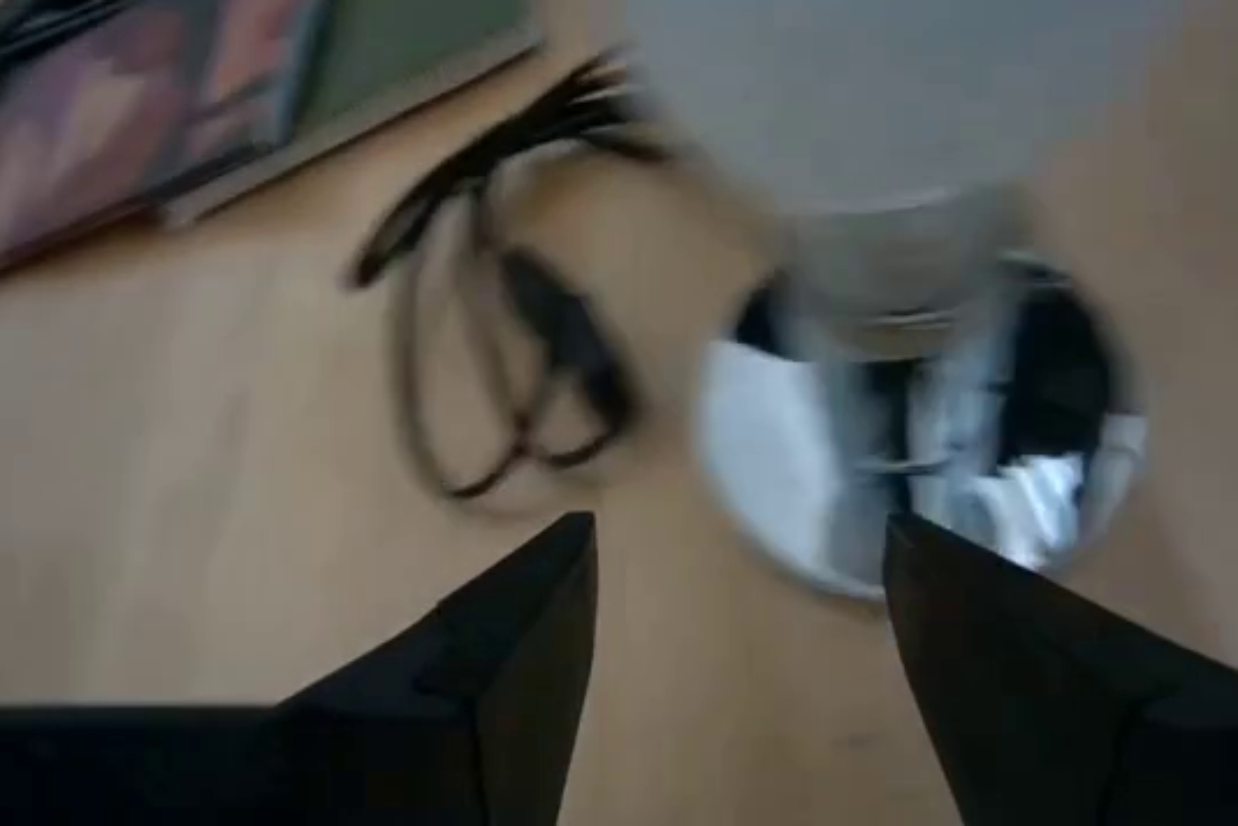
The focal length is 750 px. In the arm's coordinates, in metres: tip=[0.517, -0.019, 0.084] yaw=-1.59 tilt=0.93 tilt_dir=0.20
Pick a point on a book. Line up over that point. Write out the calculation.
Book: at (413, 45)
Going straight down, the gripper lands at: (814, 670)
Error right in the picture ≈ -0.133 m
Error up in the picture ≈ 0.249 m
Picture right, in the arm's axes = (cos(yaw), sin(yaw)) = (cos(-1.59), sin(-1.59)) = (-0.019, -1.000)
Picture up, in the arm's axes = (-sin(yaw), cos(yaw)) = (1.000, -0.019)
Move = error right · picture right + error up · picture up = -0.133 · (-0.019, -1.000) + 0.249 · (1.000, -0.019) = (0.252, 0.128) m
Goal = tip + move = (0.517, -0.019) + (0.252, 0.128) = (0.769, 0.109) m
Distance to move = √(0.252² + 0.128²) = 0.283 m
Already lined up (within 0.02 m)? 0.283 ≥ 0.02, so no
